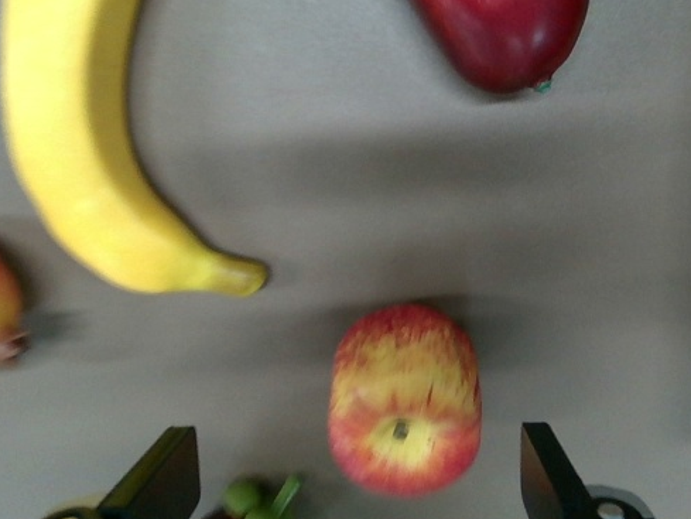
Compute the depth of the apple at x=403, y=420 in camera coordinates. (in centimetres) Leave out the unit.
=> 21.2
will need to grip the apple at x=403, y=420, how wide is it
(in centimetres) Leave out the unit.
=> 5.9
